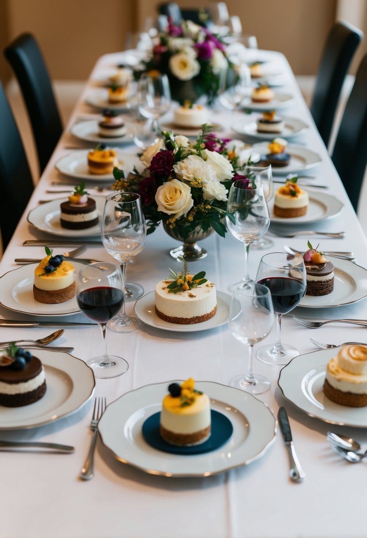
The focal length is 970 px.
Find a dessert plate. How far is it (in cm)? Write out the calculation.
Location: (177, 465)
Edge pixels: (99, 432), (274, 431)
Apparent span = √((274 − 99)² + (432 − 431)²) = 175 px
Actual span ≈ 23.1 cm
Depth = focal length × actual span / apparent span = 970 × 23.1 / 175 = 128.0 cm
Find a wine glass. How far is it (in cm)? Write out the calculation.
Location: (124, 245)
Edge pixels: (122, 192), (126, 331)
Apparent span = √((126 − 122)² + (331 − 192)²) = 139 px
Actual span ≈ 23.1 cm
Depth = focal length × actual span / apparent span = 970 × 23.1 / 139 = 161.2 cm
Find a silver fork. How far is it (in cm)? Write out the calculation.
Location: (93, 426)
Edge pixels: (85, 479), (100, 397)
Apparent span = √((100 − 85)² + (479 − 397)²) = 83 px
Actual span ≈ 11.4 cm
Depth = focal length × actual span / apparent span = 970 × 11.4 / 83 = 133.2 cm
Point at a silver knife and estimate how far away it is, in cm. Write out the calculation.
Location: (290, 446)
Edge pixels: (280, 407), (299, 481)
Apparent span = √((299 − 280)² + (481 − 407)²) = 76 px
Actual span ≈ 10.2 cm
Depth = focal length × actual span / apparent span = 970 × 10.2 / 76 = 130.2 cm
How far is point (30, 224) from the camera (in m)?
1.992
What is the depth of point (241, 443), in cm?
127.1
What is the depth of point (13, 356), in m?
1.346
